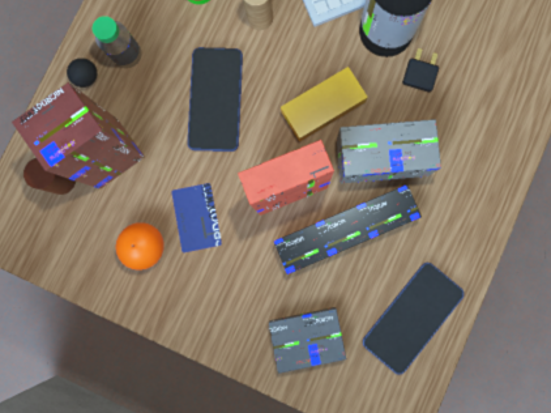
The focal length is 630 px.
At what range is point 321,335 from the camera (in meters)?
0.811

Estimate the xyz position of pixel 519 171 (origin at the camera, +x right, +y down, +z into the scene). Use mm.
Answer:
(331, -47, 845)

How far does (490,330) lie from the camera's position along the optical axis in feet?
5.273

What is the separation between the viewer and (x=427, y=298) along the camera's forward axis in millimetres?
829

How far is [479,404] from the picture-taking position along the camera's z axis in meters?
1.594

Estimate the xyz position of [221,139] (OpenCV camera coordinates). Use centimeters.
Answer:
(-7.3, -9.2, 85.7)

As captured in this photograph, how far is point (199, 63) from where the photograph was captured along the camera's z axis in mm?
867

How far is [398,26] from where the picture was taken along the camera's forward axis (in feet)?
2.452

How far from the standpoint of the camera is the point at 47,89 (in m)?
0.881

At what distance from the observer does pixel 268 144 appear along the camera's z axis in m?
0.862

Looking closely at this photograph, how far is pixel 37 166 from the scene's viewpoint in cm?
79.6

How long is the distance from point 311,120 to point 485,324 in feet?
3.302

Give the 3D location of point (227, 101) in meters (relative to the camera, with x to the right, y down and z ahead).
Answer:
(-0.065, -0.144, 0.861)
